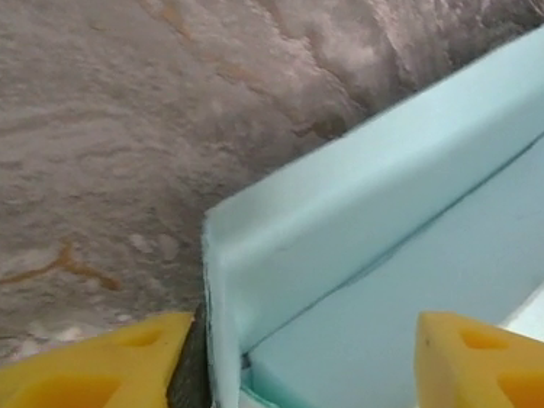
L/R offset to the paper box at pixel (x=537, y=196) from the tips?

right: 5.8cm

Tell me whether the jaws would still fall short of the paper box once pushed 10cm along their axis. True or false?

false

